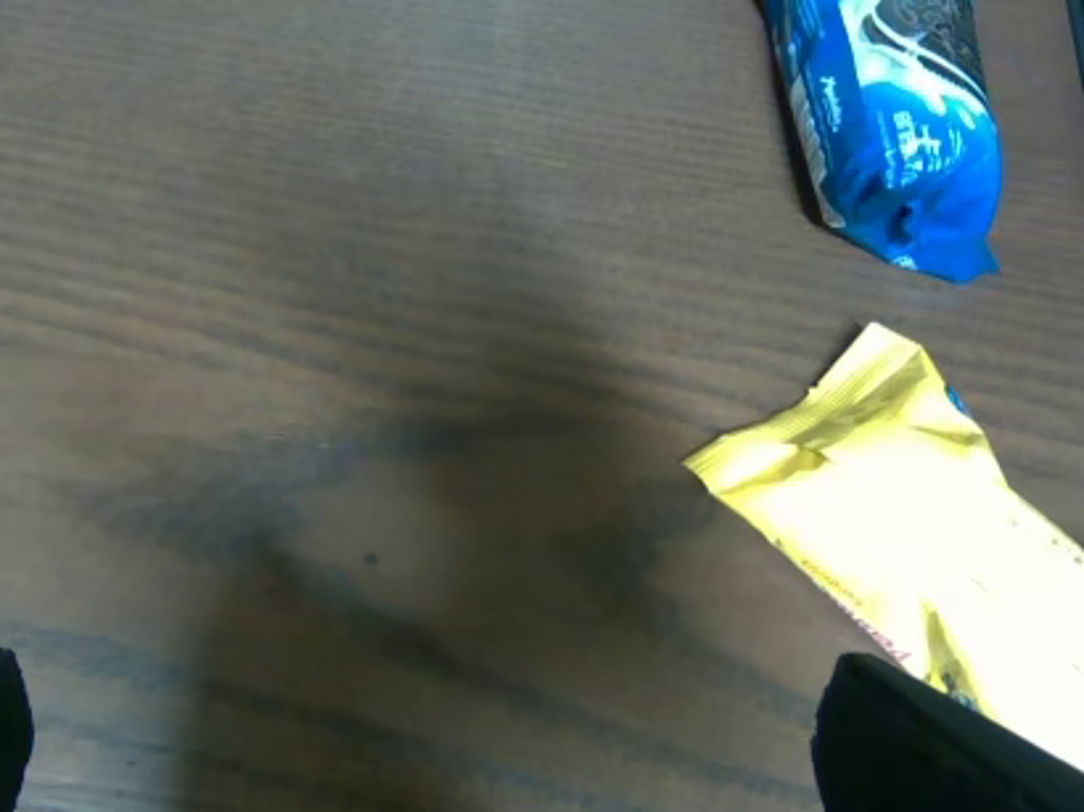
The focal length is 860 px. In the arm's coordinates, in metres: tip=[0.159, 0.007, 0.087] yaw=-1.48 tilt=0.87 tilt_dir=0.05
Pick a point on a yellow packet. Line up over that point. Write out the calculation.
Yellow packet: pixel (865, 482)
Spot straight below the gripper: (391, 733)
Offset right in the image ≈ 0.101 m
Offset up in the image ≈ 0.049 m
Image right, in the arm's axes = (cos(yaw), sin(yaw)) = (cos(-1.48), sin(-1.48)) = (0.091, -0.996)
Image up, in the arm's axes = (-sin(yaw), cos(yaw)) = (0.996, 0.091)
Move = offset right × image right + offset up × image up = 0.101 × (0.091, -0.996) + 0.049 × (0.996, 0.091) = (0.058, -0.096) m
New position = tip + move = (0.159, 0.007) + (0.058, -0.096) = (0.217, -0.089) m
Length of the move = √(0.058² + (-0.096)²) = 0.112 m
Lined up before the move (within 0.02 m)? 0.112 ≥ 0.02, so no
